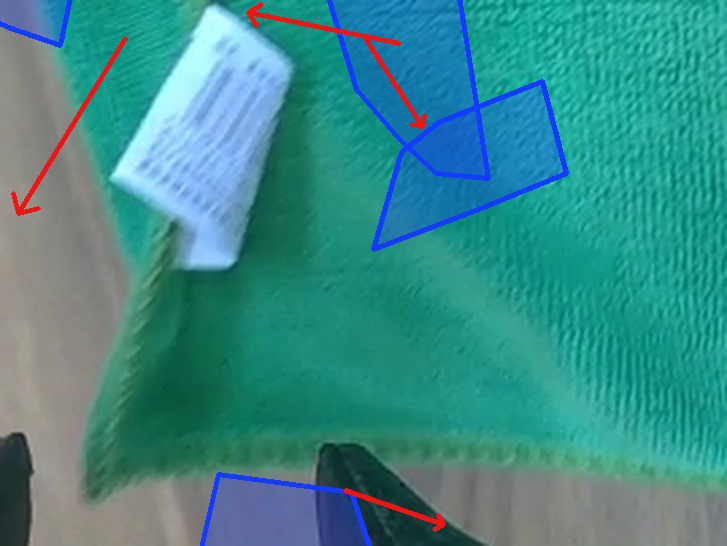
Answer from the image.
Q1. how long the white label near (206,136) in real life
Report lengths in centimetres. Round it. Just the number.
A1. 3

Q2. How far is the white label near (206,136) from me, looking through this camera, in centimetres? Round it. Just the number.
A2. 13

